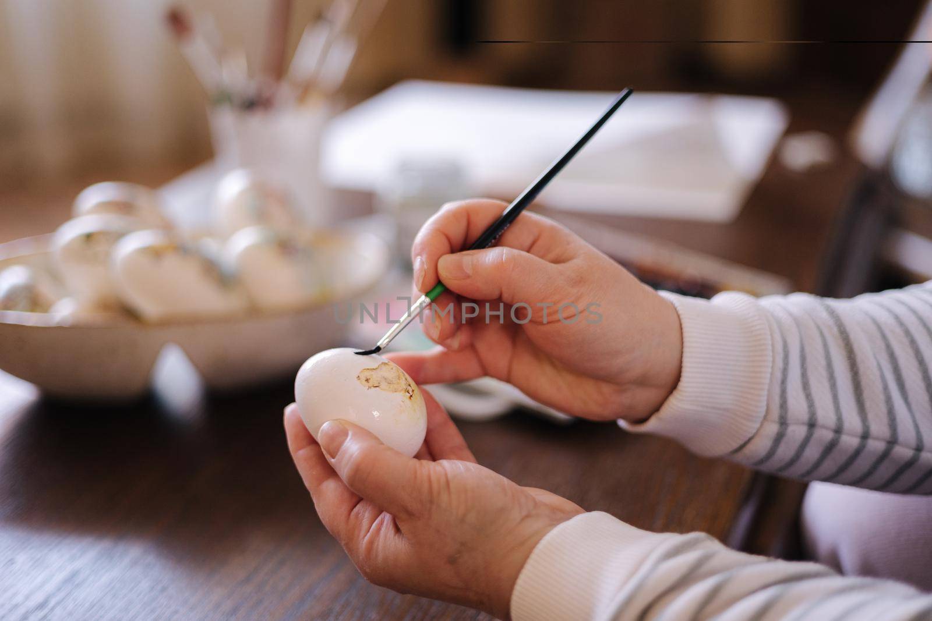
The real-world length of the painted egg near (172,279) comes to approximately 60 mm.
